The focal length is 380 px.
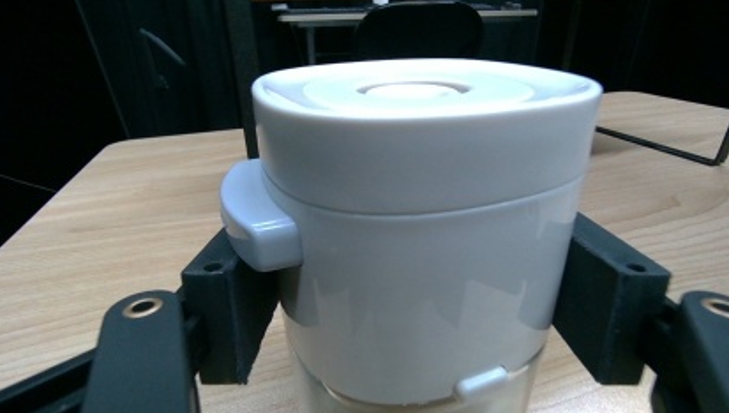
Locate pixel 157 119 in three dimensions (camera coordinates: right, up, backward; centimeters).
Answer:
(-73.5, 31.1, -135.7)

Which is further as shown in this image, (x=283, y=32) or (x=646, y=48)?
(x=283, y=32)

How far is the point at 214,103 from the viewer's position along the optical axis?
6.273 feet

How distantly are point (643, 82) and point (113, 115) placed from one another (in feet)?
5.642

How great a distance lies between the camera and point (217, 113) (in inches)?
76.20

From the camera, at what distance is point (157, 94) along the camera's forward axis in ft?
4.429

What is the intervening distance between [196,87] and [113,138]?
827mm

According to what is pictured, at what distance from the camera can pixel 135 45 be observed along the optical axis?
3.960 ft

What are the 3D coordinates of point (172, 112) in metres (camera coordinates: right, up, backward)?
(-0.776, 0.381, -1.539)

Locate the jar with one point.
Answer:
(424, 212)

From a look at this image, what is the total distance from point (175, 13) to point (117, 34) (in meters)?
0.674

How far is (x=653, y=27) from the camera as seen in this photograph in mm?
1251

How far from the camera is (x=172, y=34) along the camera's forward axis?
172.9cm

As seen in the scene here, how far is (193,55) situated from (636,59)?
182.6 cm

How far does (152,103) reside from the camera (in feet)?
4.282

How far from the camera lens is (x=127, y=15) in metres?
1.151
